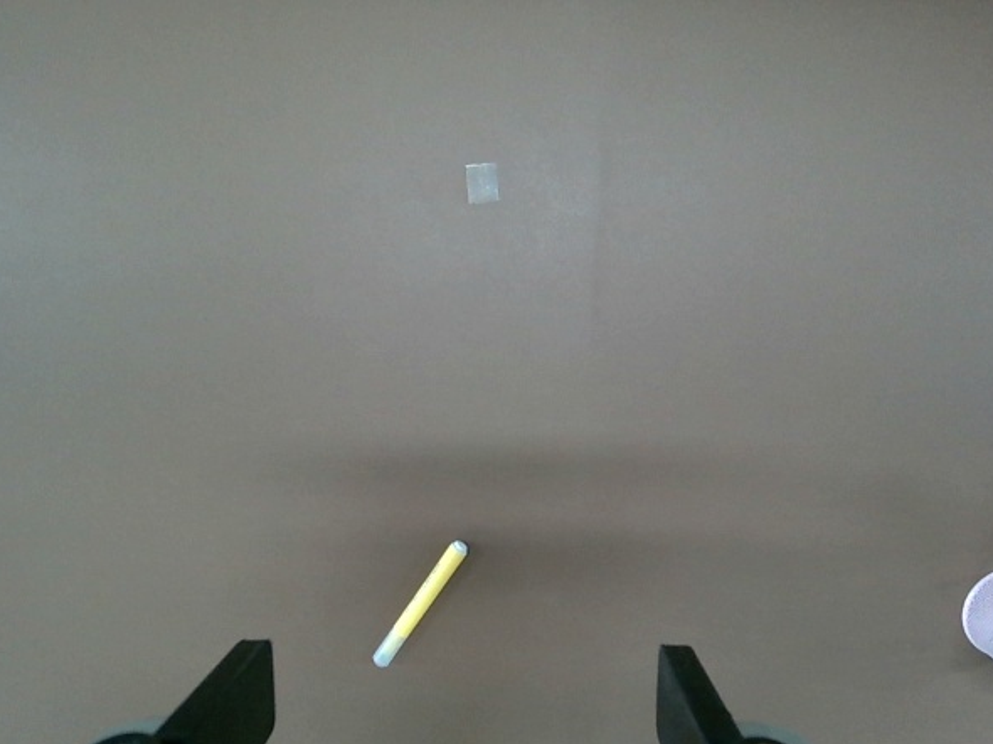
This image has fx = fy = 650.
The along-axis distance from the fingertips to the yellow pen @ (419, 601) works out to 380 millimeters.
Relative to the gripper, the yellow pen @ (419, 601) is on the left.
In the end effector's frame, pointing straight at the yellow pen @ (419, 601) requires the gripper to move down.
